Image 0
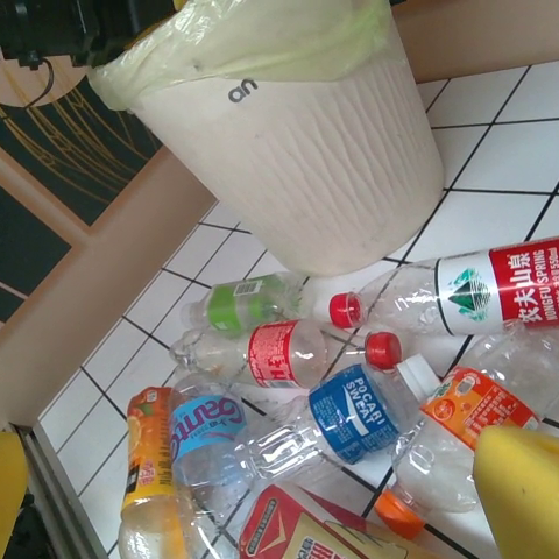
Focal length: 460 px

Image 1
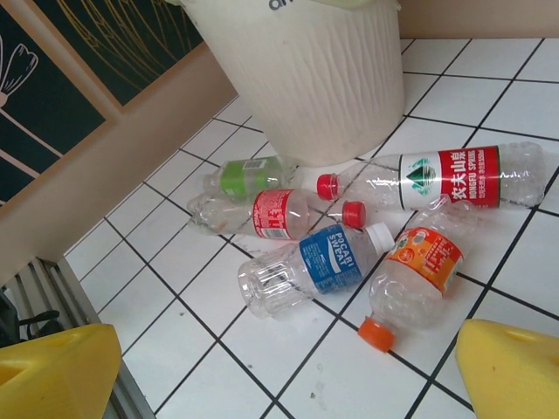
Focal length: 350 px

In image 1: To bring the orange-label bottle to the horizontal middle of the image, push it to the left.
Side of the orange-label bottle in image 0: left.
